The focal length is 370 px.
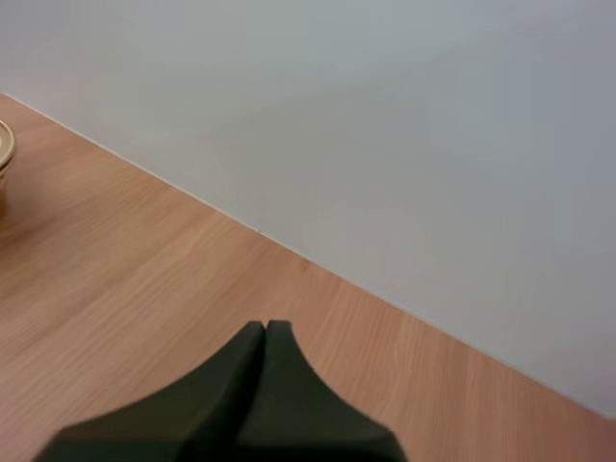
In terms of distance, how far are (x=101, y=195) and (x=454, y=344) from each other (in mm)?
441

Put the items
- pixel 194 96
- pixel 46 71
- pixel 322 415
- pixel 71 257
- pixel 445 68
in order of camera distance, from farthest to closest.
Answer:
pixel 46 71 → pixel 194 96 → pixel 71 257 → pixel 445 68 → pixel 322 415

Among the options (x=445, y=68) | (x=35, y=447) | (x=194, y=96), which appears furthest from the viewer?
(x=194, y=96)

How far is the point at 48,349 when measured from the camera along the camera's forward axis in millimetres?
288

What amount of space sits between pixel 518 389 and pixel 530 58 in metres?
0.328

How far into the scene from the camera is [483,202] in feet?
1.118

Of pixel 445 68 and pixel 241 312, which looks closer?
pixel 445 68

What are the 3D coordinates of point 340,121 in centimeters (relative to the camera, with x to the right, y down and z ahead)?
(2.9, -10.8, 35.7)

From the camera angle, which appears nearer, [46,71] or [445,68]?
[445,68]

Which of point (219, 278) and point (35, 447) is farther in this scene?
point (219, 278)

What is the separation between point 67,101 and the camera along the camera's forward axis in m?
0.492

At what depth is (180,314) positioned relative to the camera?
13.65 inches

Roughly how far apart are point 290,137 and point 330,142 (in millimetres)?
45

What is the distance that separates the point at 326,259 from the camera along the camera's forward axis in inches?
17.57

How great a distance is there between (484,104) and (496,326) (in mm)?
235

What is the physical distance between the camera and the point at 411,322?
1.397ft

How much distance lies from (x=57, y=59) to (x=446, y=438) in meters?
0.609

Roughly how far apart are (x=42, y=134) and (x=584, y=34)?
0.591 metres

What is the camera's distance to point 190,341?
1.082 ft

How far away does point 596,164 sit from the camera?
29.1 centimetres

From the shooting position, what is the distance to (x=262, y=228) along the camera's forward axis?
0.464 m

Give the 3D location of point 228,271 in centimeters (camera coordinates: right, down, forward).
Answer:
(-8.8, 4.0, 40.2)

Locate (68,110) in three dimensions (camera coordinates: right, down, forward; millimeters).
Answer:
(-327, -169, 500)
